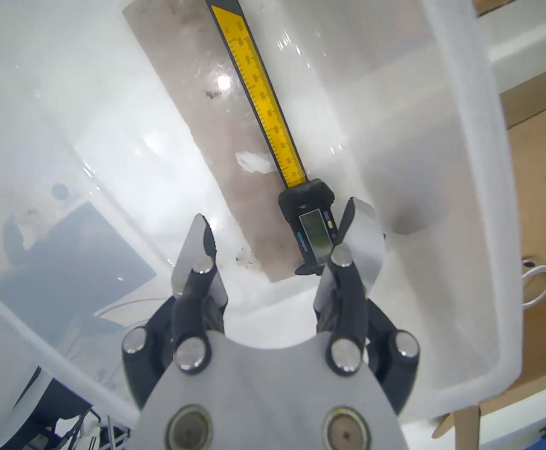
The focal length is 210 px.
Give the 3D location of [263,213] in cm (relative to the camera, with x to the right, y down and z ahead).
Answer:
(-0.6, -0.2, 15.5)

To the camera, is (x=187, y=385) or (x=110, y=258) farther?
(x=110, y=258)

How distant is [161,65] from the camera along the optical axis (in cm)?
12.0

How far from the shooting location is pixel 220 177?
146mm

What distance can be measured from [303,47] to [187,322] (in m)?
0.148

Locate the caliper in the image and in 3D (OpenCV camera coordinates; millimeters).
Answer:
(264, 106), at (-4, -65, 119)

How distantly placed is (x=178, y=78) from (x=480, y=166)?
0.691 ft

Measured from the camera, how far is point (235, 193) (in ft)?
0.492

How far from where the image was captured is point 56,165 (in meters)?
0.147

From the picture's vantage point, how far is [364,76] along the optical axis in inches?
4.63

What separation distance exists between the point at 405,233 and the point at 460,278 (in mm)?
76

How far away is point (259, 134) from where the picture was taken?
0.436 ft

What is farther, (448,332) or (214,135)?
(448,332)

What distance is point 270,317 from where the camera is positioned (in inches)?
7.85

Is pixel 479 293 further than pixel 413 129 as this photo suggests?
Yes

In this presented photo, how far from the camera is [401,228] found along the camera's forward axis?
0.155 m

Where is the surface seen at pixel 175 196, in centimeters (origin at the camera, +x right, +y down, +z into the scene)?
(-7.3, -1.5, 15.3)

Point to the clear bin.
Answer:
[482, 170]
